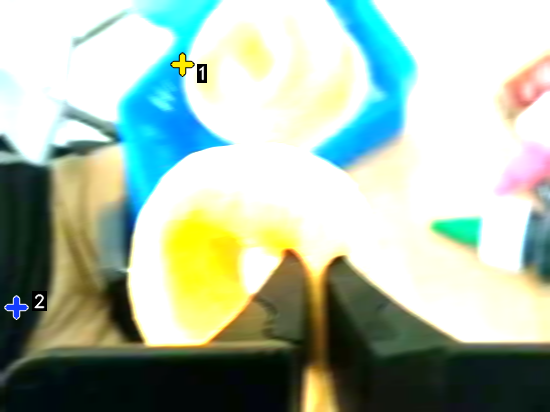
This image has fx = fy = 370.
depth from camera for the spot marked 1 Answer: Roughly 22.5 cm.
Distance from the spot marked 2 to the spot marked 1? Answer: About 48.9 cm apart.
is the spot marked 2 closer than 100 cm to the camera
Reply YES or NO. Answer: YES.
